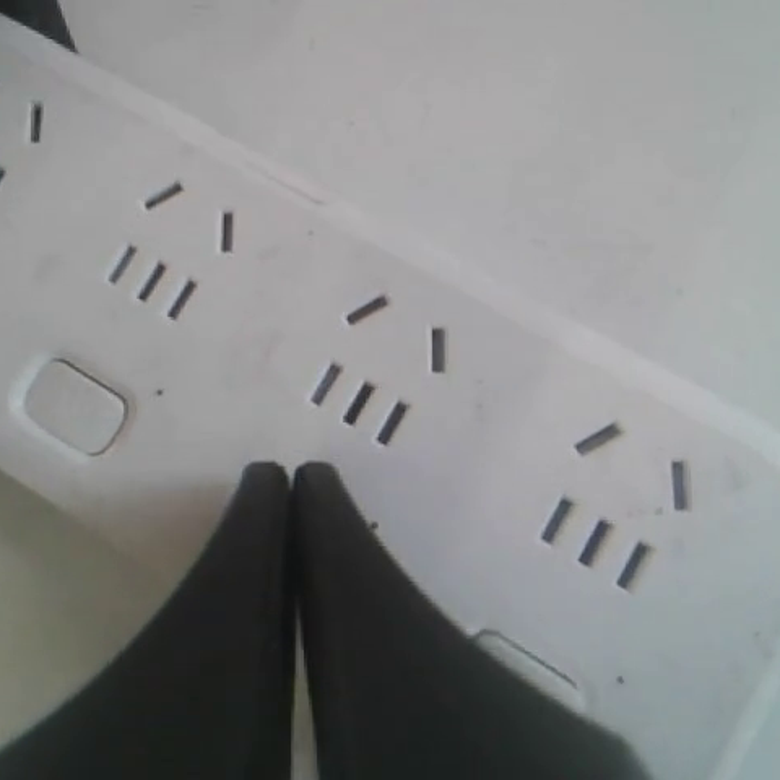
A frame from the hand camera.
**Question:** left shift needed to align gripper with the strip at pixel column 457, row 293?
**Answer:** No

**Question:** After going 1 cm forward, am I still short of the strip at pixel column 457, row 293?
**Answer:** Yes

